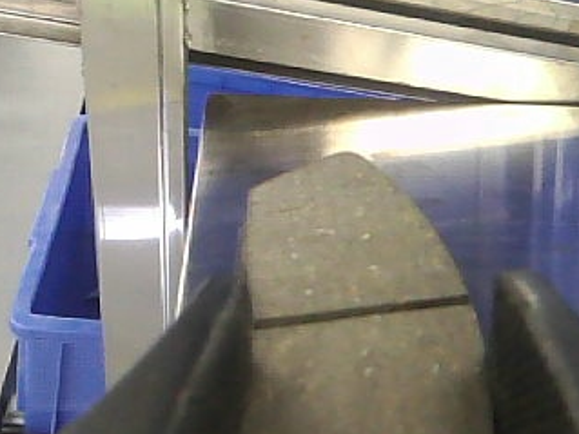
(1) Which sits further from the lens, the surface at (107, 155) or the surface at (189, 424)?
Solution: The surface at (107, 155)
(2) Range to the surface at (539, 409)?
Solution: 8.9 cm
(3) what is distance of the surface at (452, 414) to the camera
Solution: 10.3 cm
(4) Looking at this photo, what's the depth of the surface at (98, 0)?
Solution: 56.1 cm
